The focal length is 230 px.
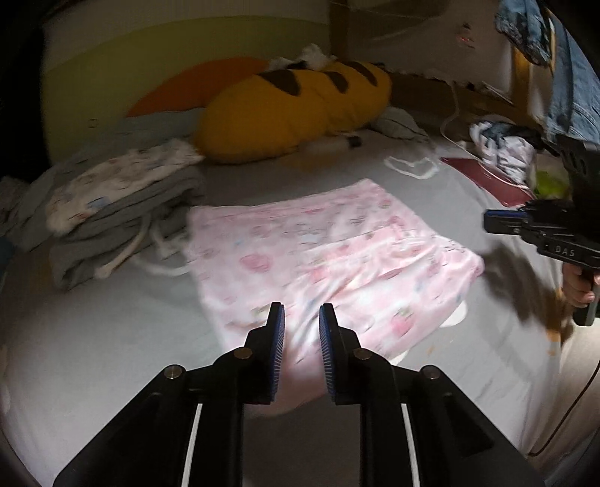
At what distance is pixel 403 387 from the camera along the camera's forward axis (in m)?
0.063

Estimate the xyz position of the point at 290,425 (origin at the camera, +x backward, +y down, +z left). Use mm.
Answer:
(-123, 119, 6)

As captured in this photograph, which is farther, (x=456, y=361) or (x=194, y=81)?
(x=194, y=81)

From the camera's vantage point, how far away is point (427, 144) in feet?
1.907

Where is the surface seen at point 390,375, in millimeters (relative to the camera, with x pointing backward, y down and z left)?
(-62, 41, -29)

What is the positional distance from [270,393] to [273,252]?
7.01 inches

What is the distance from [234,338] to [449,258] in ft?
0.701

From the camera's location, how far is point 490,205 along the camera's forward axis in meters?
0.324

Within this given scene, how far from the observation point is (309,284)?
204 millimetres

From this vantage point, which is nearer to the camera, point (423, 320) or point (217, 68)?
point (423, 320)

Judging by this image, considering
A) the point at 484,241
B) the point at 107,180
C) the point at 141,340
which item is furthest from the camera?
the point at 484,241

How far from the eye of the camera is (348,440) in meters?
0.113

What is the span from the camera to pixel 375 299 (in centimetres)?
17.6

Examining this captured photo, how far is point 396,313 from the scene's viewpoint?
0.538 ft

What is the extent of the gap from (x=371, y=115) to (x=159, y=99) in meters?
0.724

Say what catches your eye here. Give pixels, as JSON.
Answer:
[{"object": "grey bed sheet", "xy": [93, 337]}]

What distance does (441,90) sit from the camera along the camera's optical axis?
2.164 feet

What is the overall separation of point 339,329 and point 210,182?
392mm
